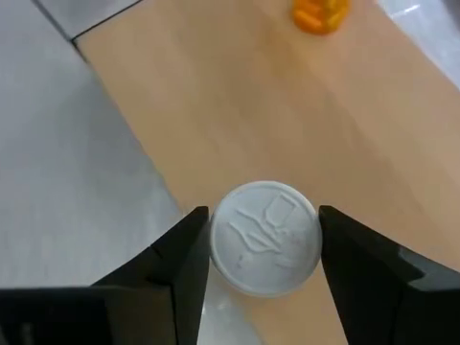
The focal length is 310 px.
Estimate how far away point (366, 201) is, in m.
0.19
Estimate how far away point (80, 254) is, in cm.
23.4
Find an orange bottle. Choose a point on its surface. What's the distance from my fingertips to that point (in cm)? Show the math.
Where the fingertips would meet: at (272, 224), depth ~ 10.9 cm
Orange bottle: at (319, 14), depth ~ 20.9 cm
Ahead = object depth - fingertip depth = 20.9 - 10.9 = 10.0 cm
Right of the fingertips ~ 4.2 cm
Down from the fingertips ~ -12.4 cm
Straight-line distance = sqrt(ahead**2 + right**2 + down**2) = sqrt(10.0**2 + 4.2**2 + (-12.4)**2) = 16.5 cm
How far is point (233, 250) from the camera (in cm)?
10.2
